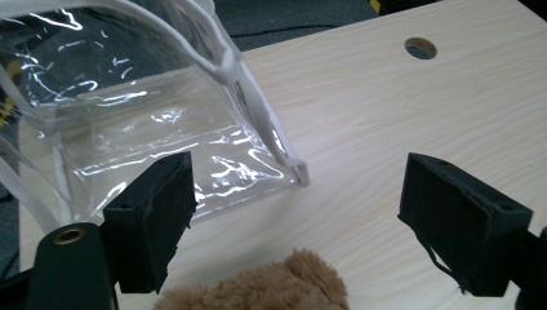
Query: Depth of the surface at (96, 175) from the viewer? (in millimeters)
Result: 306 mm.
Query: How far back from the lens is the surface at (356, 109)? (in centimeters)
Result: 36.7 cm.
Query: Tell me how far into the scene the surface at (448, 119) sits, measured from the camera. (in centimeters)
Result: 36.6 cm.
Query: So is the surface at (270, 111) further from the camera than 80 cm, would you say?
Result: No.
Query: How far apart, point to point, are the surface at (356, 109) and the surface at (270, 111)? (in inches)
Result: 4.5 in.
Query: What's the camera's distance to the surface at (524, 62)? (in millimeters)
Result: 425 mm.
